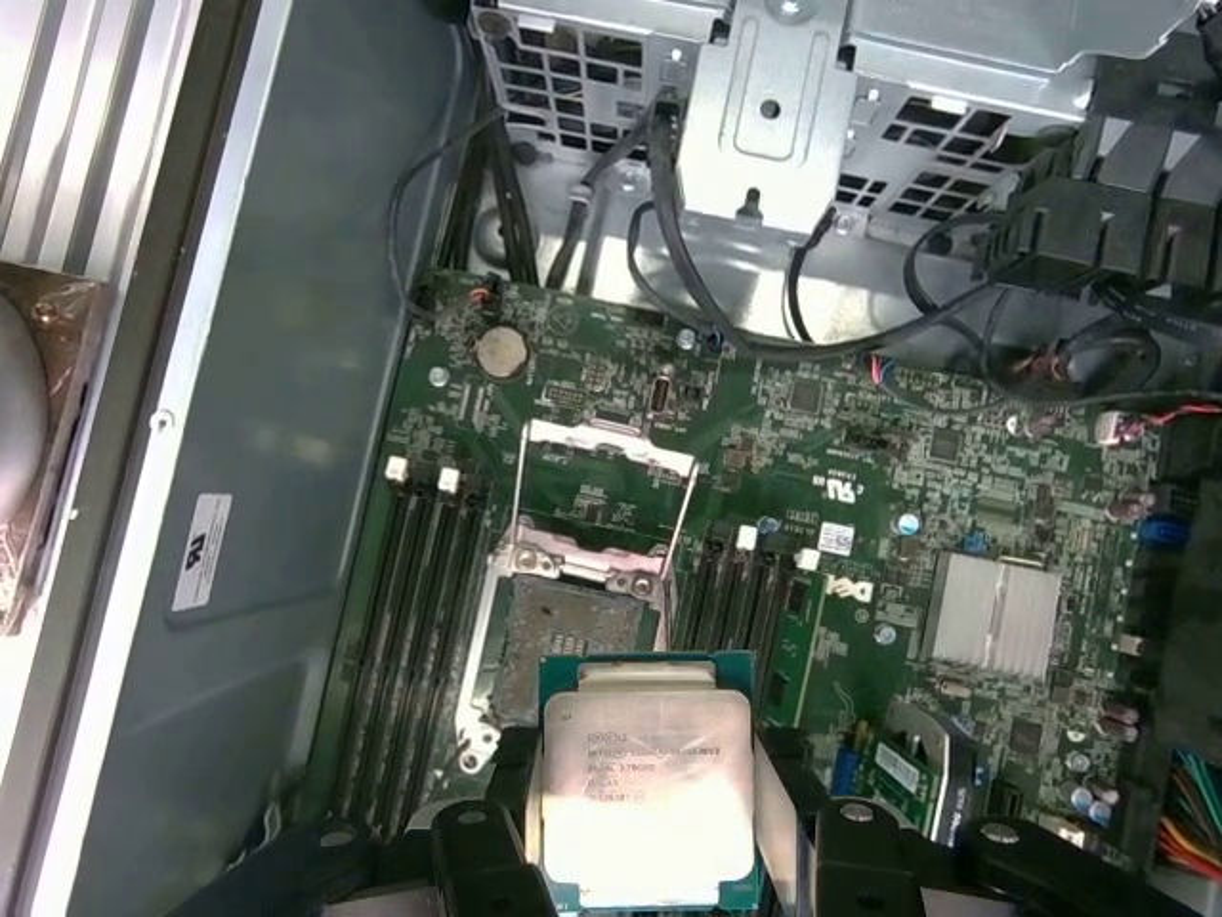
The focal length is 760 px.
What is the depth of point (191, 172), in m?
0.16
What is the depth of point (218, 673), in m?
0.22
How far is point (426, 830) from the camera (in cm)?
11.4
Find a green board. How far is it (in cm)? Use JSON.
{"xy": [804, 447], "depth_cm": 30.2}
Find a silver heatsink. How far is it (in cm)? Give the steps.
Location: (990, 621)
Opposite edges: (932, 603), (1054, 628)
Span in the image = sqrt((1054 - 932)**2 + (628 - 603)**2) = 125 px
Physical span ~ 4.7 cm
Distance = focal length * physical span / span in the image = 760 * 4.7 / 125 = 28.6 cm
